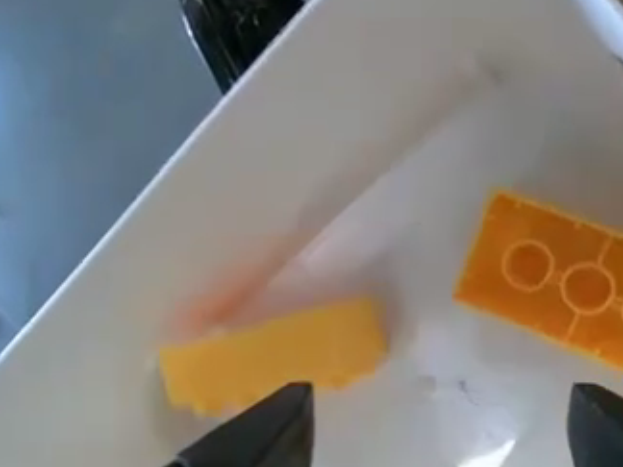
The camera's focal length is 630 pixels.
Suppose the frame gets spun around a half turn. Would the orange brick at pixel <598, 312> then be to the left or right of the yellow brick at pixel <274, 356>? Left.
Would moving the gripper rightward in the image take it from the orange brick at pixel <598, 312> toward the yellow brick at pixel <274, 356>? No.
